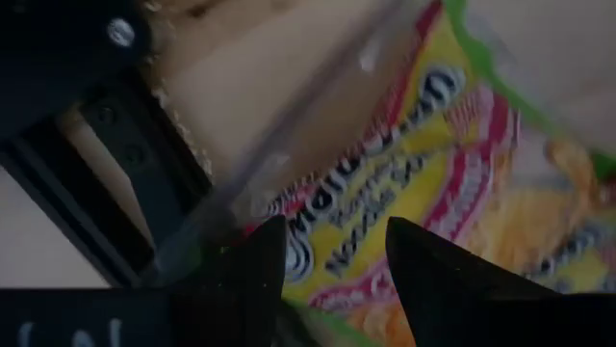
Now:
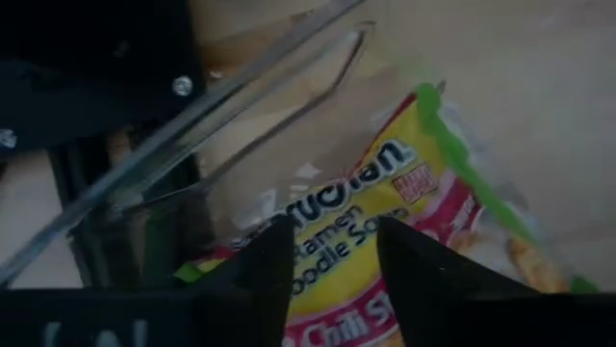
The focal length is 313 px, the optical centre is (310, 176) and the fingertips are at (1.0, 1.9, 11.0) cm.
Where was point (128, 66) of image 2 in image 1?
[42, 24]
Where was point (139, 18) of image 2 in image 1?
out of view
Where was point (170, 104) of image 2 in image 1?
[116, 60]
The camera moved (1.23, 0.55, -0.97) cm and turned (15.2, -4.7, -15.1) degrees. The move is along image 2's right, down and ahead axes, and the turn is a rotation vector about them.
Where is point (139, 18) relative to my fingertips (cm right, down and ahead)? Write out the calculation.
In image 1: out of view, so can't triangulate
Depth by eye ≈ 15.6 cm
Right of the camera ≈ -8.7 cm
Down from the camera ≈ -8.0 cm
From the fingertips = (right, down, depth) - fingertips = (-8.7, -8.0, 15.6) - (1.0, 1.9, 11.0) = (-9.7, -9.9, 4.6) cm
If I closed now, would that point be between the fingertips? no
